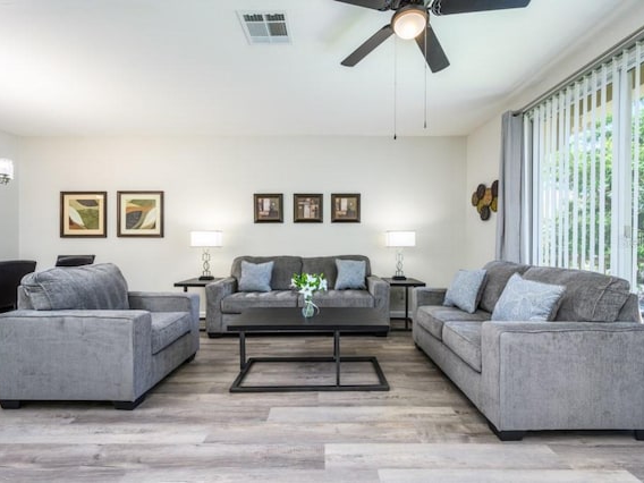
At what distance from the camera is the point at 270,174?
16.3 feet

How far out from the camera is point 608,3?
222cm

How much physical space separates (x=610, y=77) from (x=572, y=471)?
2618 mm

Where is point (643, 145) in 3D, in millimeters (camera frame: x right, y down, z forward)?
(2104, -627, 2282)

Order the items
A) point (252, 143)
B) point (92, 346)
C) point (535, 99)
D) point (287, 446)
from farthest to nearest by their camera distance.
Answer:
1. point (252, 143)
2. point (535, 99)
3. point (92, 346)
4. point (287, 446)

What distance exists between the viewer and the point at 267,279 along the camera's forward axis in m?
4.38

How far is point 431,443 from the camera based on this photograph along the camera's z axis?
1.87 metres

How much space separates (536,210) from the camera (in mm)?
3433

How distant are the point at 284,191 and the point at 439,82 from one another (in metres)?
2.47

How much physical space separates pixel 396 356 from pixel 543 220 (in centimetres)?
191

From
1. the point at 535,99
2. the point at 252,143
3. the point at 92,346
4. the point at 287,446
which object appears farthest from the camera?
the point at 252,143

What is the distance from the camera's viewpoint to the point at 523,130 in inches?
140

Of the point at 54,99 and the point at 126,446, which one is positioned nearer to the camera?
the point at 126,446

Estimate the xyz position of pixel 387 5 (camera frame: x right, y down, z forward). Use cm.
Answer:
(35, -127, 187)

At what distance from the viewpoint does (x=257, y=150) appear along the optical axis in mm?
4964

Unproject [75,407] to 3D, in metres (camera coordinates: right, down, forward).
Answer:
(-1.62, 1.09, 2.30)

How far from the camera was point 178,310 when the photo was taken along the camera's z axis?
3.15 m

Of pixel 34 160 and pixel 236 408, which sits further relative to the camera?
pixel 34 160

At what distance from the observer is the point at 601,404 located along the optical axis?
1.88m

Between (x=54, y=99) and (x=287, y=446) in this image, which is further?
(x=54, y=99)

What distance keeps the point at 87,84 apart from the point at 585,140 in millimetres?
4375

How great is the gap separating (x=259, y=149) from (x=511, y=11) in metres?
3.44

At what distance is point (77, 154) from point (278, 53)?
151 inches
